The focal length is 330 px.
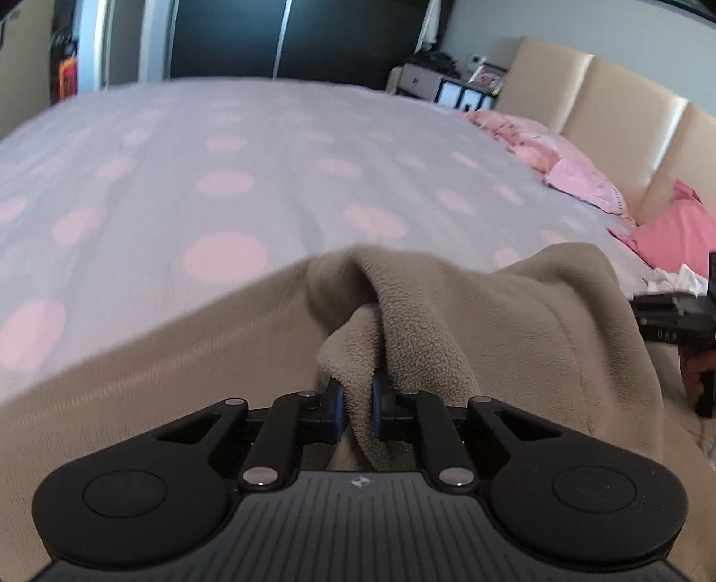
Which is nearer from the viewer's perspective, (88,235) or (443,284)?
(443,284)

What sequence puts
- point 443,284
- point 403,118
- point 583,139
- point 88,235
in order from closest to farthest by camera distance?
1. point 443,284
2. point 88,235
3. point 403,118
4. point 583,139

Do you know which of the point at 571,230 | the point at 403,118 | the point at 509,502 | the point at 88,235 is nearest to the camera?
the point at 509,502

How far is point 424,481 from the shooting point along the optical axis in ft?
0.196

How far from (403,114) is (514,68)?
0.902m

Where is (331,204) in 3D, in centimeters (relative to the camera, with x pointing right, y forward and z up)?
(-3.6, 37.9, 10.9)

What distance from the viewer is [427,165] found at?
576mm

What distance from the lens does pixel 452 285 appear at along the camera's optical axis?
0.186m

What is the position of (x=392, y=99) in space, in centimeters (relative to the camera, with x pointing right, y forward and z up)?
(11.4, 109.3, 74.5)

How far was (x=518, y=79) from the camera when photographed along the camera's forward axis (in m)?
1.213

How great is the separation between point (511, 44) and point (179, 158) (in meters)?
1.830

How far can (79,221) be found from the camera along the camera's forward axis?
10.12 inches

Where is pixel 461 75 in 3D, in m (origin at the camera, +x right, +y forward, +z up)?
(0.593, 1.602, 1.320)

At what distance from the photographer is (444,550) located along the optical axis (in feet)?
0.136

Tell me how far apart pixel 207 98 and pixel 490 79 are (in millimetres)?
1443

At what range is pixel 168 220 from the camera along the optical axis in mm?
291

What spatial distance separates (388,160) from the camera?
0.542 m

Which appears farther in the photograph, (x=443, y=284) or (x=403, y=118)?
(x=403, y=118)

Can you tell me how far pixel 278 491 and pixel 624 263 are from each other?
29.88 inches

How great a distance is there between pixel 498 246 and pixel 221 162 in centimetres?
39.4

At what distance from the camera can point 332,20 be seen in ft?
4.975

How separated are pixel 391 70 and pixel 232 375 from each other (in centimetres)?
223.5
